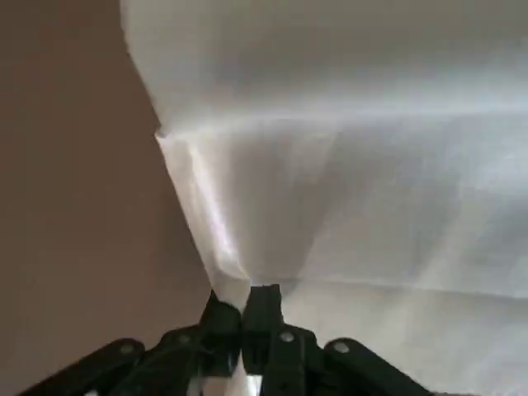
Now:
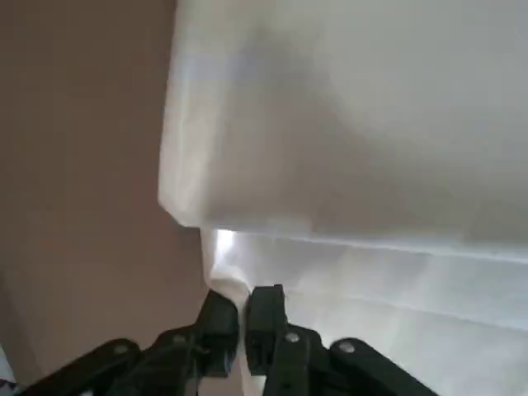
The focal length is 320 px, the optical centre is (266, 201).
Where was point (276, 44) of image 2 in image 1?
out of view
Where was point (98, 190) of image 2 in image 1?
[27, 75]
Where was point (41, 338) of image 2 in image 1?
out of view
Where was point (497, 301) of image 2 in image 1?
[514, 223]
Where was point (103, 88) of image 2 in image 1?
out of view
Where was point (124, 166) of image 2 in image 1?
[59, 36]
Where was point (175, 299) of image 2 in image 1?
[127, 236]
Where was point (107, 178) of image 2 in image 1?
[38, 57]
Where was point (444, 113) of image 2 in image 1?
out of view
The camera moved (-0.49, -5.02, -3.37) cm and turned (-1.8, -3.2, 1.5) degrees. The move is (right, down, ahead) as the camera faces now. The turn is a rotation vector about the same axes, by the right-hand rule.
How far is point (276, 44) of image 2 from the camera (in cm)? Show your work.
In image 1: out of view, so can't triangulate
Depth ≈ 12.6 cm
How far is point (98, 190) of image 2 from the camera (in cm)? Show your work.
In image 1: (27, 75)
Lens distortion: small
Without the rotation = (27, 75) rotated by (1.8, 3.2, -1.5) degrees = (48, 74)
Disparity in y = 74 − 190 = -116 px
Pixels from centre = 74 − 201 = -127 px
Depth = (focal length × move down − pixels from centre × move ahead) ÷ disparity = (320 × (-5.02) − (-127) × (-3.37)) ÷ (-116) = (-1606.4 − 427.99) ÷ (-116) = -2034.39 ÷ (-116) = 17.5 cm
